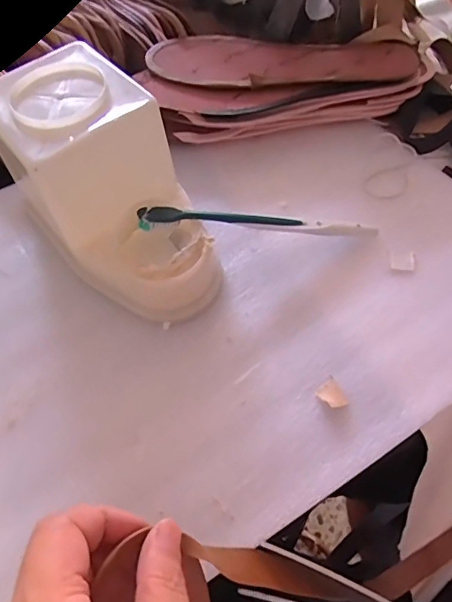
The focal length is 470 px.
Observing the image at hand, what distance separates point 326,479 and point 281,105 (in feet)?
1.045

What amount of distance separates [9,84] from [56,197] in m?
0.097

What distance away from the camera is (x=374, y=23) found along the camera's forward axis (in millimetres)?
472

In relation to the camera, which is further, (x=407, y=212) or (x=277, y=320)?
(x=407, y=212)

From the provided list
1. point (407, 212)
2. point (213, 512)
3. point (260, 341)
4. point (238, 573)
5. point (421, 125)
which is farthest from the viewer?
point (421, 125)

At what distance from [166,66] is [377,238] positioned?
0.268 meters

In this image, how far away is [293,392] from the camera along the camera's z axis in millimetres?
314

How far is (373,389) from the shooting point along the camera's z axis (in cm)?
31.2

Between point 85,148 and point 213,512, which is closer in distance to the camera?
point 213,512

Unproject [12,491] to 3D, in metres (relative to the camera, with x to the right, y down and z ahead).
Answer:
(-0.134, 0.119, 0.295)

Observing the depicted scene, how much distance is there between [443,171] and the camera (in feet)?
1.399

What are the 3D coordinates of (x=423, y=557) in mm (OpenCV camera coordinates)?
(169, 219, 402)

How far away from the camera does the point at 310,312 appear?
34.8 centimetres

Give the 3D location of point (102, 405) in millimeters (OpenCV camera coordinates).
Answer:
(-84, 71, 322)

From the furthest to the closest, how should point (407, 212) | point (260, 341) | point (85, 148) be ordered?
1. point (407, 212)
2. point (260, 341)
3. point (85, 148)

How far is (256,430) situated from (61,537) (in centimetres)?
14.0

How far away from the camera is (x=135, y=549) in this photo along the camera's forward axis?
21.8 centimetres

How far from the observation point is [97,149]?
12.18 inches

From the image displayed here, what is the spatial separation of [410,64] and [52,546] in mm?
464

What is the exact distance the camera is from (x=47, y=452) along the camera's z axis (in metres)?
0.307

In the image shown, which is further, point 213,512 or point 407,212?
point 407,212

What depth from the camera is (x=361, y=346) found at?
330 millimetres

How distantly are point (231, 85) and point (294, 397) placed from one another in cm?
29.1
